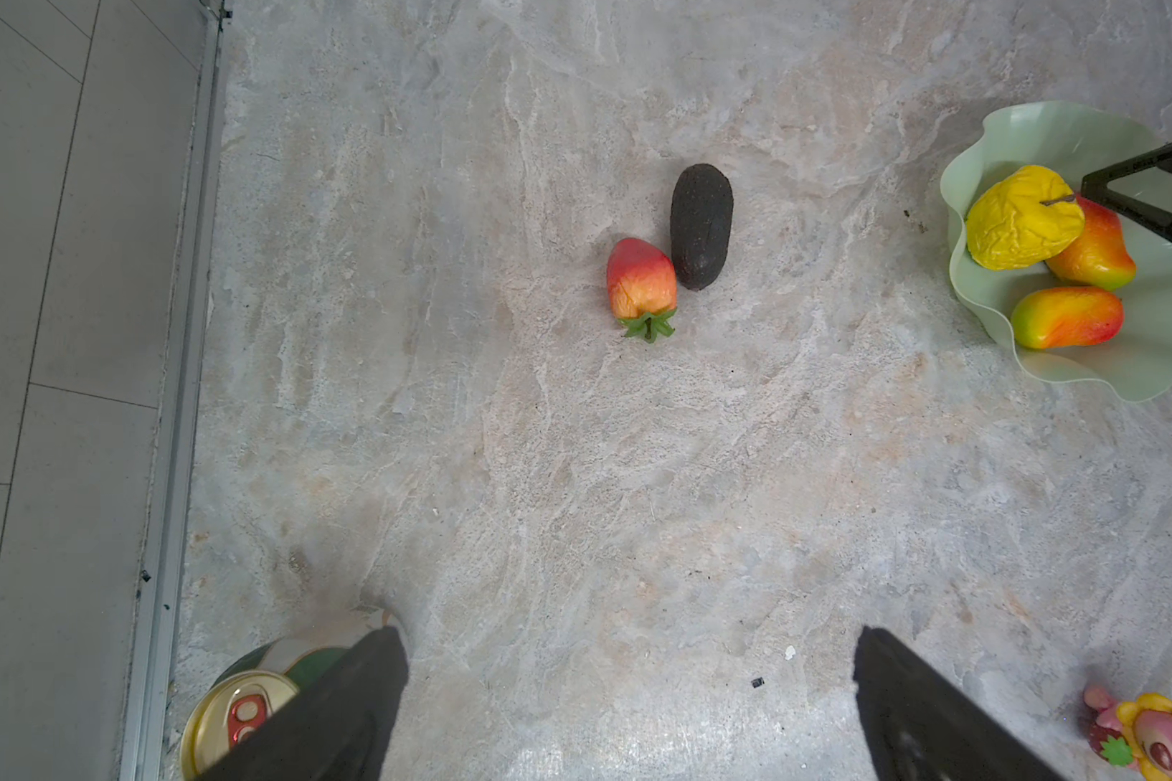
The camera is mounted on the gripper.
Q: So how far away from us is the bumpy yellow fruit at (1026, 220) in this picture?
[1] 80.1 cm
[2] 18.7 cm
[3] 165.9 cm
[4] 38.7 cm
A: [4] 38.7 cm
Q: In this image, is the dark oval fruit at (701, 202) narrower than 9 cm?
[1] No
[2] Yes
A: [2] Yes
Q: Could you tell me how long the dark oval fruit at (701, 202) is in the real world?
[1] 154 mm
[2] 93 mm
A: [2] 93 mm
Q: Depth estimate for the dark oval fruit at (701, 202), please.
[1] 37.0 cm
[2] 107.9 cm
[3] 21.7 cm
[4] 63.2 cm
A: [1] 37.0 cm
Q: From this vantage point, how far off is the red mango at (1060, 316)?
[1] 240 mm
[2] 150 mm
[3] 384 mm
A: [3] 384 mm
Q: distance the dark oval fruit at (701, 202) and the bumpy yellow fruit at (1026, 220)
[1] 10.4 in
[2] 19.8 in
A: [1] 10.4 in
